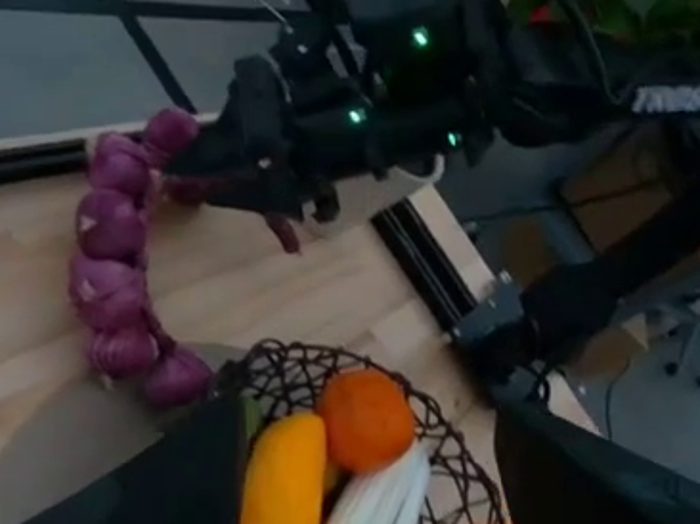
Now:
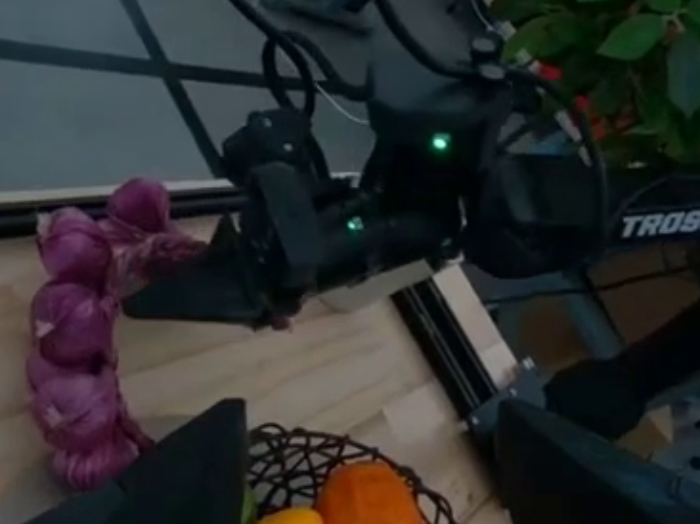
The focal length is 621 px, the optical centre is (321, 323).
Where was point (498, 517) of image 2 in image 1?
[482, 418]
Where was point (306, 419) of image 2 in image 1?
[302, 336]
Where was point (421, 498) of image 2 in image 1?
[412, 400]
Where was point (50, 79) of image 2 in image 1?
[1, 24]
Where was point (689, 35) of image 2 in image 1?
out of view
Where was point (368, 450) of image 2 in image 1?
[360, 359]
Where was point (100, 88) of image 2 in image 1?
[54, 31]
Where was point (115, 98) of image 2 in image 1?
[71, 40]
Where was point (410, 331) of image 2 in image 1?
[391, 252]
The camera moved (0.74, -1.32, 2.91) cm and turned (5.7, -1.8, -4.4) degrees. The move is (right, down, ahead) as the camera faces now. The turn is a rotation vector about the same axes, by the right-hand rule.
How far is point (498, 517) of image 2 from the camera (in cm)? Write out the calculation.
In image 1: (482, 418)
Lens distortion: small
With the camera's turn undone = (482, 418) rotated by (-5.7, 1.8, 4.4) degrees = (496, 497)
Disparity in y = 497 − 517 = -20 px
Pixels from centre = 497 − 323 = 174 px
Depth = (focal length × move down − pixels from centre × move ahead) ÷ disparity = (621 × (-1.32) − 174 × 2.91) ÷ (-20) = (-819.72 − 506.34) ÷ (-20) = -1326.06 ÷ (-20) = 66.3 cm
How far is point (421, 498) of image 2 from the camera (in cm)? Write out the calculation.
In image 1: (412, 400)
Lens distortion: small
With the camera's turn undone = (412, 400) rotated by (-5.7, 1.8, 4.4) degrees = (425, 472)
Disparity in y = 472 − 498 = -26 px
Pixels from centre = 472 − 323 = 149 px
Depth = (focal length × move down − pixels from centre × move ahead) ÷ disparity = (621 × (-1.32) − 149 × 2.91) ÷ (-26) = (-819.72 − 433.59) ÷ (-26) = -1253.31 ÷ (-26) = 48.2 cm
